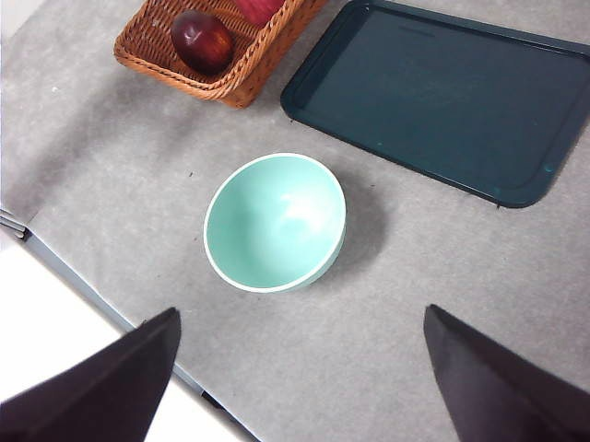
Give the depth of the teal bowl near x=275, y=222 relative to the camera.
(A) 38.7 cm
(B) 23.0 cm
A

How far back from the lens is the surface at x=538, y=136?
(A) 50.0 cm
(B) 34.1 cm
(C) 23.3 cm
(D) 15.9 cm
B

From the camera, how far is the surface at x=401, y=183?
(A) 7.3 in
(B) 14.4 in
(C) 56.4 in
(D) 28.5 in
B

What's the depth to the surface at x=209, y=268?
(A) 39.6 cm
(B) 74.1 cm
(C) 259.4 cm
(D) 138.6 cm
A

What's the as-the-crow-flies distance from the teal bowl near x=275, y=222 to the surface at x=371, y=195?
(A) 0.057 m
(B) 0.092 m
B

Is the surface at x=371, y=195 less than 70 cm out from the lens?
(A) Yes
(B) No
A

